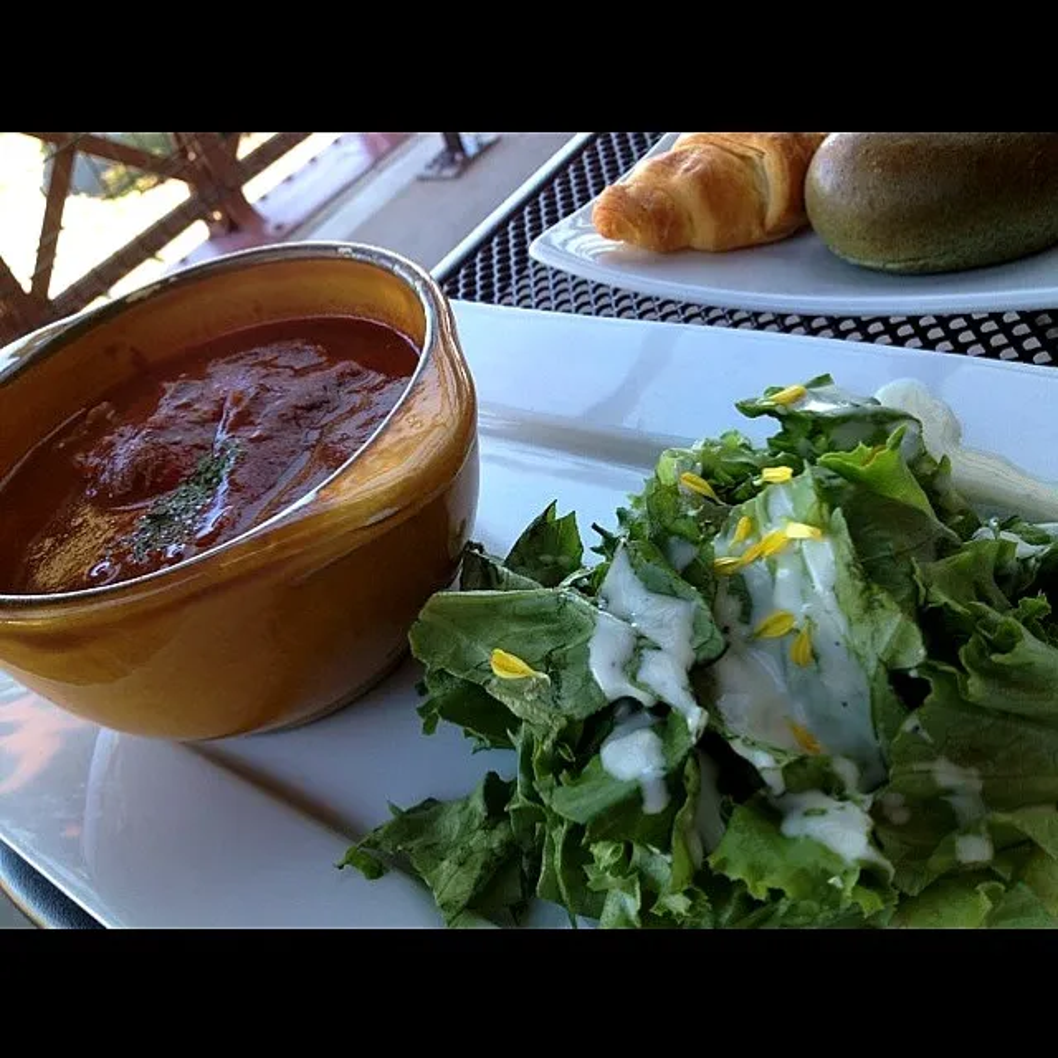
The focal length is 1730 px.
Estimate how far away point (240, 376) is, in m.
0.483
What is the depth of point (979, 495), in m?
0.459
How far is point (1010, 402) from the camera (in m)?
0.479
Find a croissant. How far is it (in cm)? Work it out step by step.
Position in the image: (711, 192)
Edge pixels: (592, 222), (807, 169)
Size in the image = √((807 - 592)² + (222 - 169)²) = 221 px
True size ≈ 7.7 cm
Depth = focal length × true size / size in the image = 1730 × 7.7 / 221 = 60.3 cm
